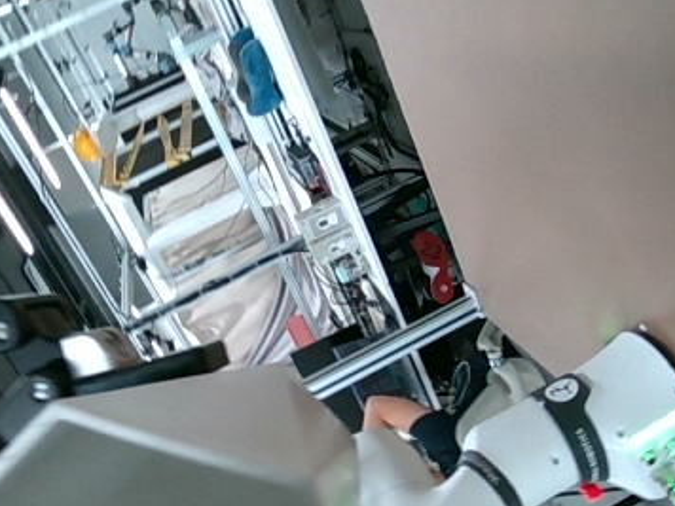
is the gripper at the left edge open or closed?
can't tell from this view

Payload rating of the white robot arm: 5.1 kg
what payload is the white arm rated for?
5.1 kg

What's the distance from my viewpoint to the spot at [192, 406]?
Approximately 174 mm.

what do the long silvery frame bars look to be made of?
metal, probably aluminium

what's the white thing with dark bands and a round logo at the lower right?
a robot arm

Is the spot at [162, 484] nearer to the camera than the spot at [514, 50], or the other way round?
The spot at [162, 484].

